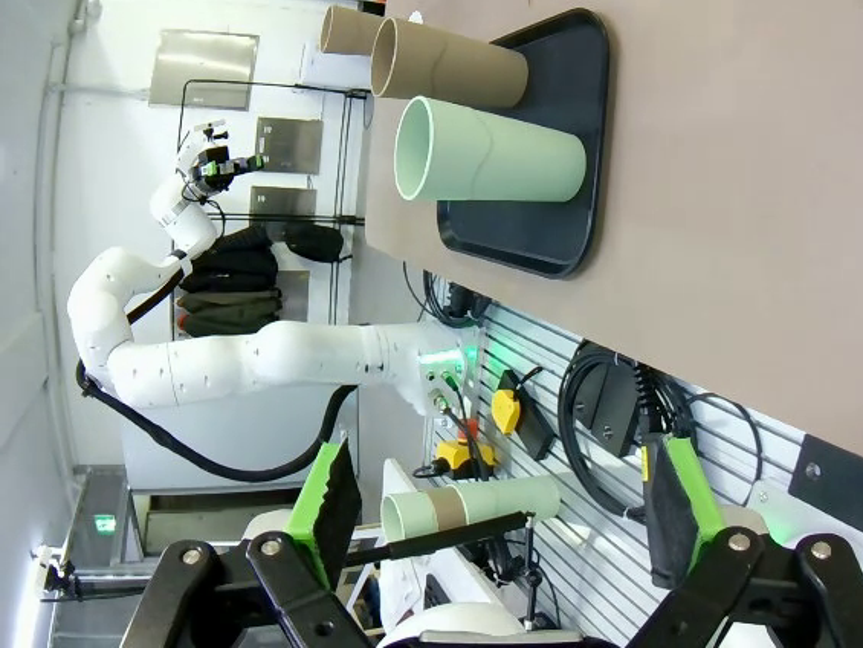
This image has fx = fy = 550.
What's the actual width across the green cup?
7.4 cm
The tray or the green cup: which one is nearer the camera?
the green cup
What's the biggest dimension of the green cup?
17.7 cm
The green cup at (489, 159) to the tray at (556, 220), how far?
12.3 cm
